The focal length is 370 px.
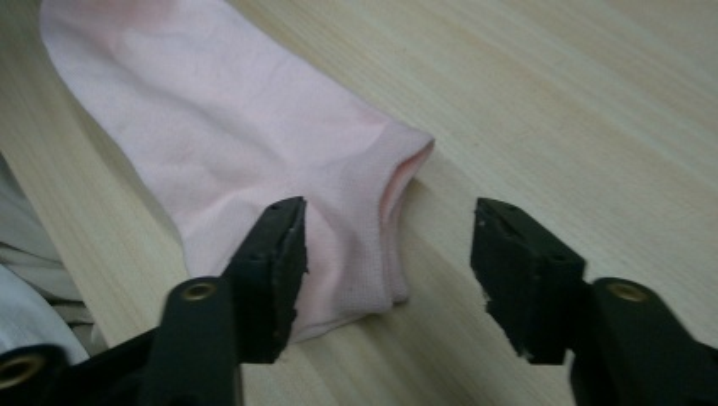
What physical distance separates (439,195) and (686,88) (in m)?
0.102

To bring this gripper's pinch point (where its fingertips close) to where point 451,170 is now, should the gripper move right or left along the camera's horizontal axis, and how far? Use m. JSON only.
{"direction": "right", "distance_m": 0.026}

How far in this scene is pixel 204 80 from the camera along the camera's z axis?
155mm

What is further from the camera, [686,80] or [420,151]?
[686,80]

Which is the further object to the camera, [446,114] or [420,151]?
[446,114]

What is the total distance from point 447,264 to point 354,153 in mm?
52

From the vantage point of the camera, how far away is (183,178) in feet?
0.446

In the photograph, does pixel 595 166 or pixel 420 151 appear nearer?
pixel 420 151

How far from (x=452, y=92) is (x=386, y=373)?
0.109m

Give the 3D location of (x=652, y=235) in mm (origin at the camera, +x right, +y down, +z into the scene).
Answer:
(99, 11, 123)

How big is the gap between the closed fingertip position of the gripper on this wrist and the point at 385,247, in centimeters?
0.9

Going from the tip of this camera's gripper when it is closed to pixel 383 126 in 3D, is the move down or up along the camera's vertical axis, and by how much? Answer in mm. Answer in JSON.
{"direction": "up", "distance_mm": 37}

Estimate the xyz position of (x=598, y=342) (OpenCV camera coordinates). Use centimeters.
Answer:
(4.0, 2.3, 6.0)

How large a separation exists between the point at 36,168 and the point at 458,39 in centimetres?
19.5

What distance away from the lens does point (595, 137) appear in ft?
0.446

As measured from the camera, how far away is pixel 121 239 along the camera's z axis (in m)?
0.147

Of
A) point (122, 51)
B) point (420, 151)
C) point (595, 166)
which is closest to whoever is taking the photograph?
point (420, 151)

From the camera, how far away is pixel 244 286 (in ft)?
0.227

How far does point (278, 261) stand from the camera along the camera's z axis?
0.233 feet

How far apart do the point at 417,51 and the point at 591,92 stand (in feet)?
0.233

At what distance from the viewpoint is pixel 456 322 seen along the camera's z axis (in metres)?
0.121

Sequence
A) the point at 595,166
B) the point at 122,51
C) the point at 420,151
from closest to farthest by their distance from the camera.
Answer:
the point at 420,151, the point at 595,166, the point at 122,51

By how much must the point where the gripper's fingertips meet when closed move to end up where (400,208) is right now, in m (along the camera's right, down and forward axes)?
(0.007, -0.006, 0.023)

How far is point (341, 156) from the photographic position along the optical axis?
0.442ft

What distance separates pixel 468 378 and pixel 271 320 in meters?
0.076

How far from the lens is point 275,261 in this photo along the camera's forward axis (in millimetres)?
70

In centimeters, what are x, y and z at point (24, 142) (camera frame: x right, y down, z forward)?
(-15.5, -2.8, 17.0)
